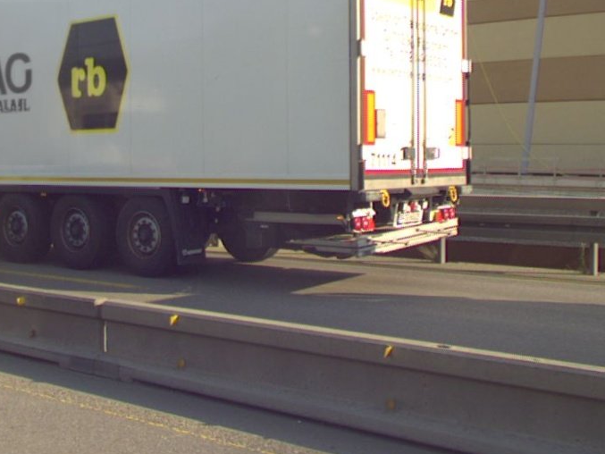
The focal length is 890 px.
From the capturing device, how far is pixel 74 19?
37.5ft

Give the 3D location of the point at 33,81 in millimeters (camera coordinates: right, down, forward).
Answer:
(-3742, -1961, 11952)

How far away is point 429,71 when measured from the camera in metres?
10.4

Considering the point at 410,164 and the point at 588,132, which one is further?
the point at 588,132

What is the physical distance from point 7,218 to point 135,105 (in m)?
2.08

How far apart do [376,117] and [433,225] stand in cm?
176

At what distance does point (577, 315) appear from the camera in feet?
28.3

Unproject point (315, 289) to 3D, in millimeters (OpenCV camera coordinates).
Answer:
(123, 664, 10074)

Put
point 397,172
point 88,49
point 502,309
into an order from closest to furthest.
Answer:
point 502,309, point 397,172, point 88,49

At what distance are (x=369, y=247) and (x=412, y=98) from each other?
1.73 metres

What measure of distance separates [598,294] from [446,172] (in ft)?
6.76

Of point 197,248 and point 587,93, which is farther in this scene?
point 587,93

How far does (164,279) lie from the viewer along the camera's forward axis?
10.9 meters

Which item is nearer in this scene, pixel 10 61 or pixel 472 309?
pixel 472 309

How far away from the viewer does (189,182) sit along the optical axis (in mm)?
10444

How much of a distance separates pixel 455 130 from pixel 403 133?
1.27 m

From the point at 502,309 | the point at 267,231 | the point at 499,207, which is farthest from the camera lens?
the point at 499,207

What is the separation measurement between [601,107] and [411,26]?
142 feet

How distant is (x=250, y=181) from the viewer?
996 centimetres

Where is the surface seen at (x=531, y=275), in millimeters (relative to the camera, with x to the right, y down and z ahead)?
(2745, 551, 11479)

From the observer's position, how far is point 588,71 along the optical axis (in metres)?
50.9

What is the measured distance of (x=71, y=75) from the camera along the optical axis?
11.5 metres

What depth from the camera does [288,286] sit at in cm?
1046
